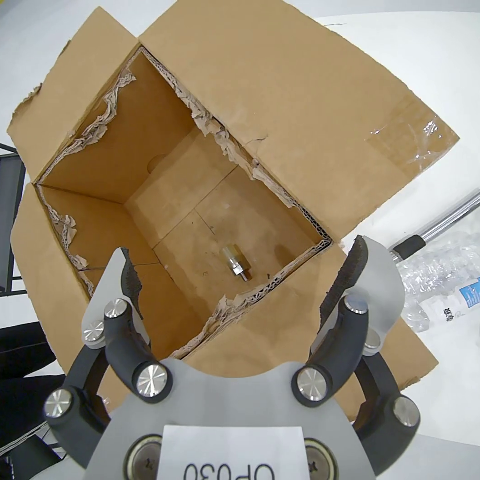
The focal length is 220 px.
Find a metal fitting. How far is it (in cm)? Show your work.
Pixel: (235, 266)
Edges: (227, 245), (248, 280)
Span in pixels = sqrt((248 - 227)^2 + (280 - 245)^2) = 41 px
Physical span ≈ 6.3 cm
Distance = focal length * physical span / span in pixels = 220 * 6.3 / 41 = 33.8 cm
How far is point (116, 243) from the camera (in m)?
0.344
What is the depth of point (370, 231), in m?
0.299
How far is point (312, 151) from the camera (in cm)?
17.3
